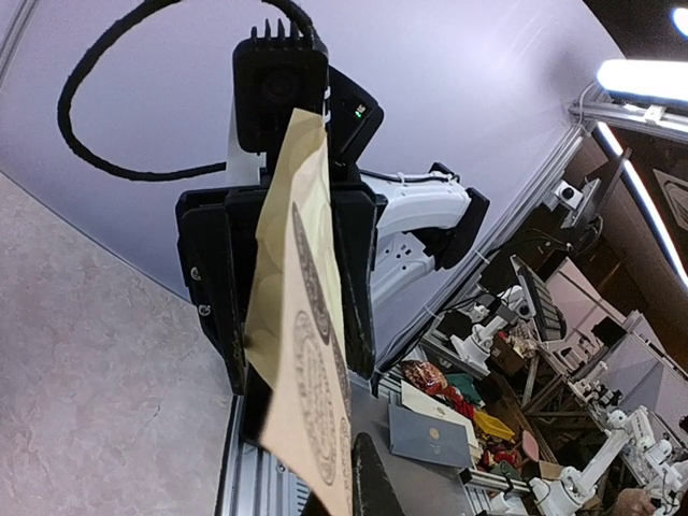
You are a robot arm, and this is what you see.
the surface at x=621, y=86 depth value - 46 cm
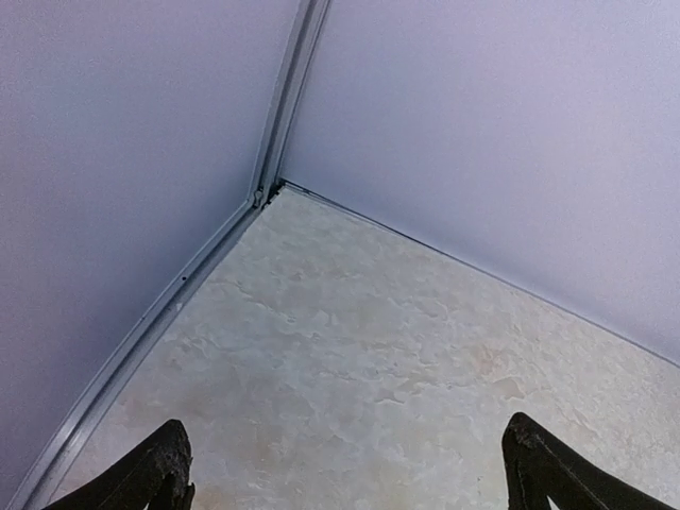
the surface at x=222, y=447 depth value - 23 cm
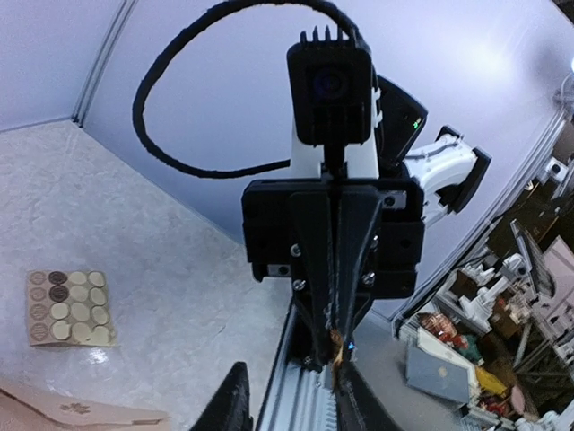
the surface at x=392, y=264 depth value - 17 cm
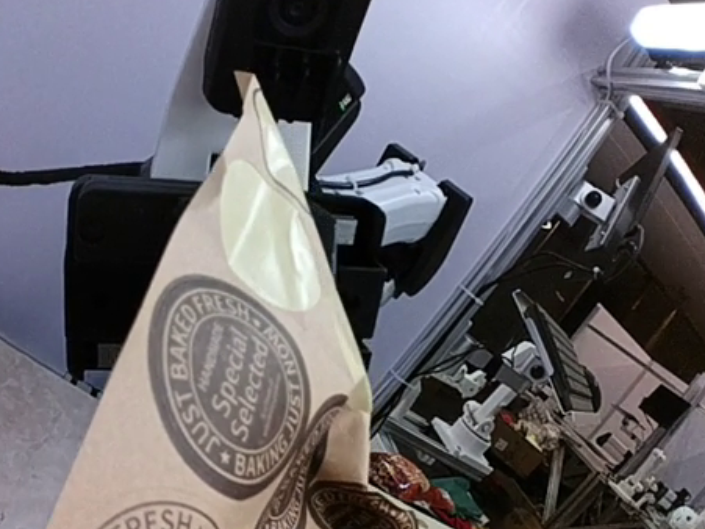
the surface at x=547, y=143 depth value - 73 cm
